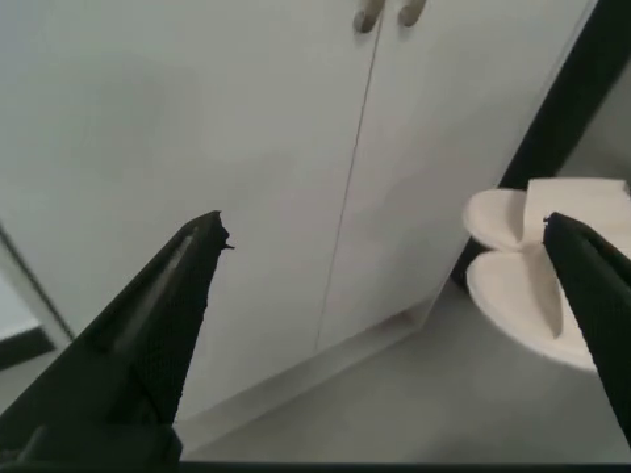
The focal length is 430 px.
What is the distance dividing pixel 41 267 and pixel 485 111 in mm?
440

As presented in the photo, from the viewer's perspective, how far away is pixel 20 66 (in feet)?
0.730

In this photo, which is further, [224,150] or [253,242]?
[253,242]

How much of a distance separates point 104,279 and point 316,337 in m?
0.294

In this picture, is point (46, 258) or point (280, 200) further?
point (280, 200)

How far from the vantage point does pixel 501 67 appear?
44.5 centimetres

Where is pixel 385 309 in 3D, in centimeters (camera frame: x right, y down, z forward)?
(10.2, 10.6, 61.7)

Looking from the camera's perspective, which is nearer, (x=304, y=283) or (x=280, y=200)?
(x=280, y=200)

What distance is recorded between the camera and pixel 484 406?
812mm

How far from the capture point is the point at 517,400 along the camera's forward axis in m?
0.823

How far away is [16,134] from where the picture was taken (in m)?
0.237

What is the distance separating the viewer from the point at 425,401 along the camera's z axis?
2.675 ft

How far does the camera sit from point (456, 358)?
0.887 metres

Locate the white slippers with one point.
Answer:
[518, 283]

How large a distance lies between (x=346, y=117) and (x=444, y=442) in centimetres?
65.5

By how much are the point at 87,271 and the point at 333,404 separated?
0.583 m

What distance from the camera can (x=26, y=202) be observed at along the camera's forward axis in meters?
0.259

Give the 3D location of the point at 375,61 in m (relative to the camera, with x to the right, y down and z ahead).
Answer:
(0.049, -0.141, 0.345)

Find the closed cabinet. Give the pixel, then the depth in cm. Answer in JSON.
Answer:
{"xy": [262, 158], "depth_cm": 33.8}
